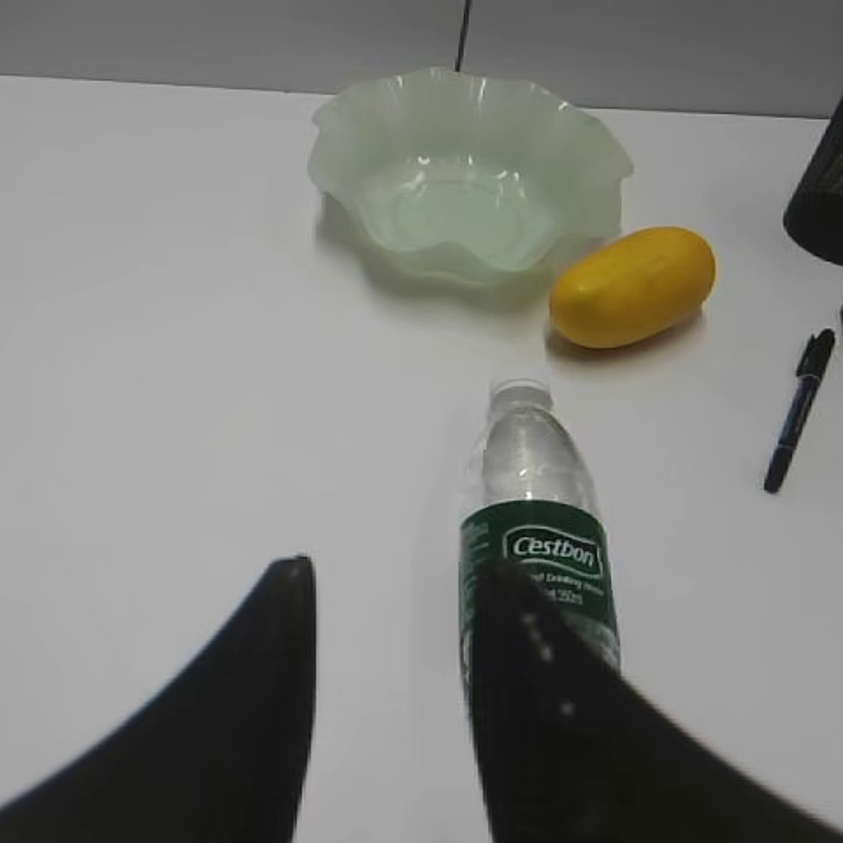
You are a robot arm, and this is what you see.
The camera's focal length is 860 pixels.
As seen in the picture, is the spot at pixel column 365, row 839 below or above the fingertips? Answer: below
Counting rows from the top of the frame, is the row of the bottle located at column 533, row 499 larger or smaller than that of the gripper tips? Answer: smaller
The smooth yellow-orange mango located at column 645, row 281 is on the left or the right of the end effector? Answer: right
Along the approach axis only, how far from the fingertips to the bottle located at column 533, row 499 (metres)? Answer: 0.231
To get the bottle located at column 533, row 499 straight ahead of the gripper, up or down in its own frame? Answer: down
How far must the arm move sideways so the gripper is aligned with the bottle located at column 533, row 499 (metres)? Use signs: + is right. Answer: 0.065
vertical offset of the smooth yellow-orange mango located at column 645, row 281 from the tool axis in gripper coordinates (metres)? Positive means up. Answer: -0.046
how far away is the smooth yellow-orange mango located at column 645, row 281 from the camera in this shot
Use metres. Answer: 0.492
